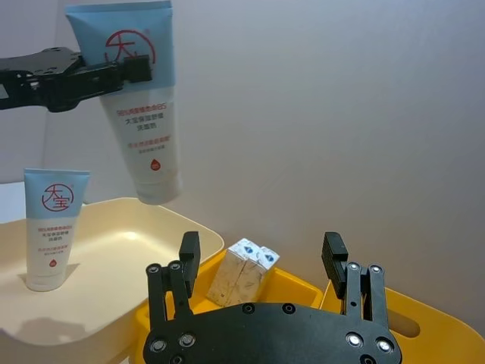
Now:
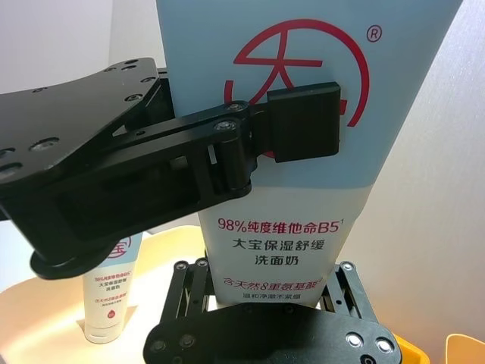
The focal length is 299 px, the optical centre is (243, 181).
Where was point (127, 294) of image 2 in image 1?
[69, 248]
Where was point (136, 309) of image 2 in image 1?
[76, 267]
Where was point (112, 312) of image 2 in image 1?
[54, 261]
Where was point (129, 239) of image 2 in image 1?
[71, 194]
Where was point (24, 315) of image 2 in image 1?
out of view
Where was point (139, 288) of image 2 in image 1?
[80, 250]
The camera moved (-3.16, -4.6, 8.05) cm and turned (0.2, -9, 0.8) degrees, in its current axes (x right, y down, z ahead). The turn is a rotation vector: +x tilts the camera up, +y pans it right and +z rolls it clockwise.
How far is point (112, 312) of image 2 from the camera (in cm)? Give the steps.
Same point in image 1: (54, 261)
Lens distortion: small
With the camera's turn undone = (54, 261) rotated by (-0.2, 9, -0.8) degrees = (115, 258)
Parallax in y = 258 - 312 = -54 px
Pixels from centre = 258 - 181 = 77 px
Depth = (focal length · move down - pixels from centre · move ahead) / parallax = (299 · (-4.6) - 77 · 8.05) / (-54) = (-1375.4 - 619.85) / (-54) = -1995.25 / (-54) = 36.9 cm
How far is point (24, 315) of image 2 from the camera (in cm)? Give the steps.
Same point in image 1: out of view, so can't triangulate
Depth ≈ 35.3 cm
